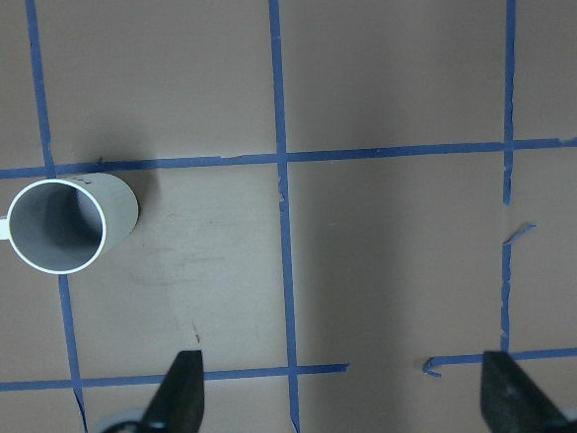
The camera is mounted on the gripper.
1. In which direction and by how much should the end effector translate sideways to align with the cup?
The left-right offset of the cup with respect to the end effector is 0.259 m to the left.
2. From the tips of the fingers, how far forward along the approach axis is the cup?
The remaining forward travel before the fingers are even with the cup is 0.299 m.
